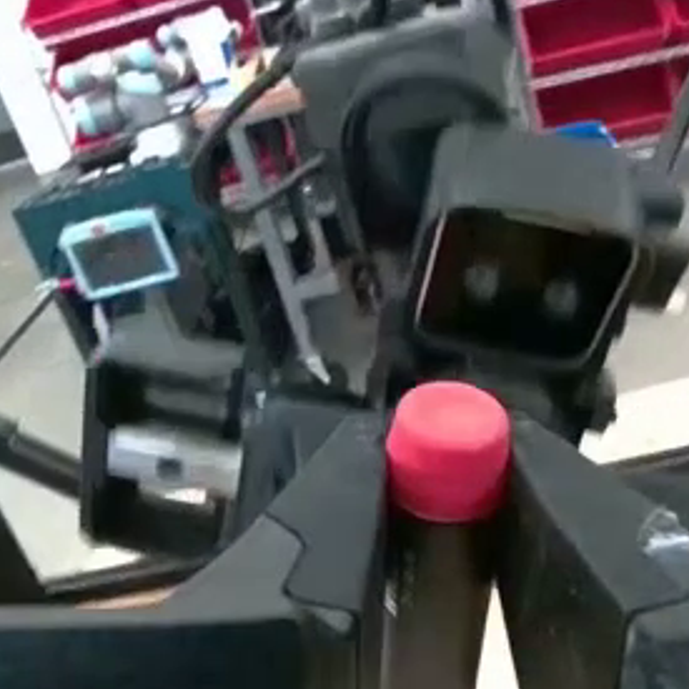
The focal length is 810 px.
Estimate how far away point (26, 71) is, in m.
5.085
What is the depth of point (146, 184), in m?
2.317
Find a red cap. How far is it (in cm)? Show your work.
Position in the image: (447, 447)
Opposite edges: (448, 382), (448, 522)
Size in pixels = 522 - 382 = 140 px
Physical size ≈ 1.6 cm
Depth = focal length · physical size / size in pixels = 810 · 1.6 / 140 = 9.3 cm
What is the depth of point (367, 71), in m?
0.228
